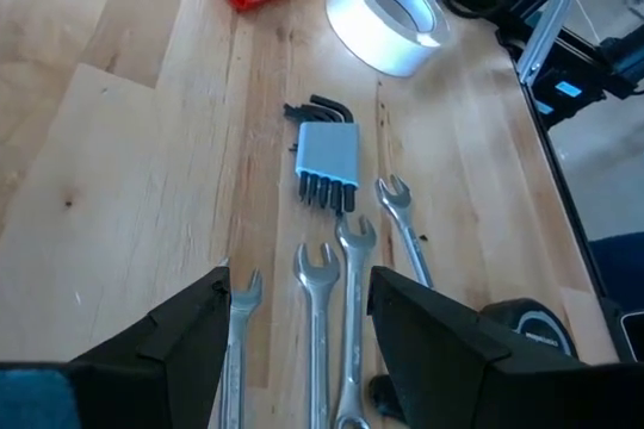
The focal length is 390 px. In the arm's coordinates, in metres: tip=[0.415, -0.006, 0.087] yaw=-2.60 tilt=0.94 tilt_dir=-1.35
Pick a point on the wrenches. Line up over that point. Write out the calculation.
Wrenches: at (319, 314)
Going straight down, the gripper lands at: (215, 349)
Error right in the image ≈ 0.057 m
Error up in the image ≈ 0.023 m
Image right, in the arm's axes = (cos(yaw), sin(yaw)) = (cos(-2.60), sin(-2.60)) = (-0.857, -0.516)
Image up, in the arm's axes = (-sin(yaw), cos(yaw)) = (0.516, -0.857)
Move = error right × image right + error up × image up = 0.057 × (-0.857, -0.516) + 0.023 × (0.516, -0.857) = (-0.037, -0.049) m
Target = tip + move = (0.415, -0.006) + (-0.037, -0.049) = (0.378, -0.055) m
Length of the move = √((-0.037)² + (-0.049)²) = 0.061 m
Lined up already (within 0.02 m)? 0.061 ≥ 0.02, so no
